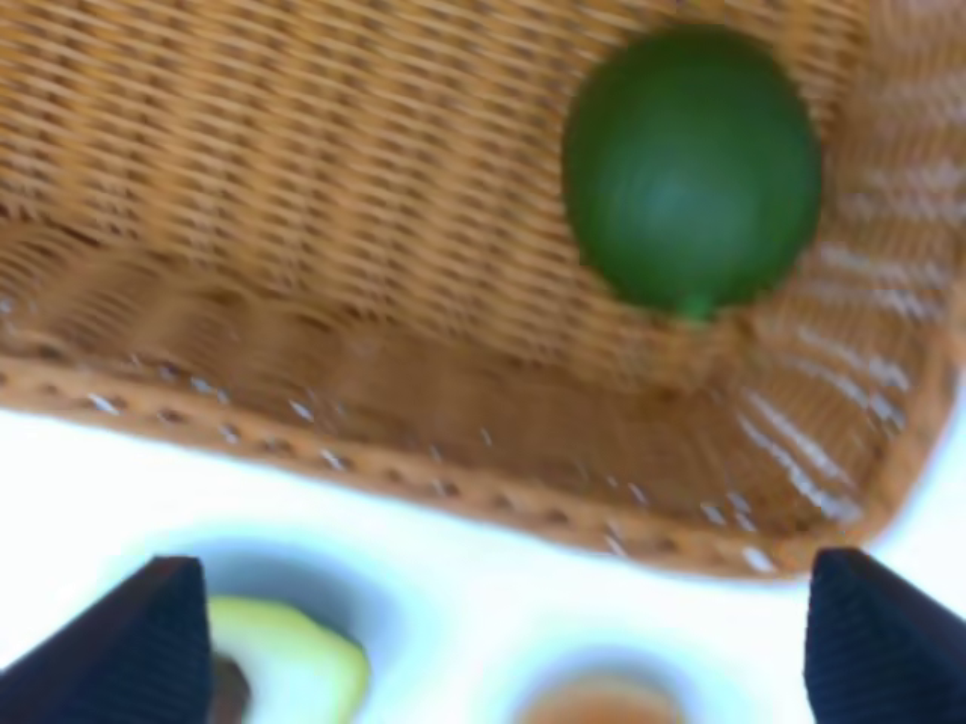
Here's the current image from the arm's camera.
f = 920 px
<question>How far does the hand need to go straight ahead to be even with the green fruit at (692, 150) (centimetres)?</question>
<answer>The green fruit at (692, 150) is 11.0cm ahead.</answer>
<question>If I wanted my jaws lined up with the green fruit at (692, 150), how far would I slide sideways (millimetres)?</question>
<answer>Something like 47mm to the right.</answer>
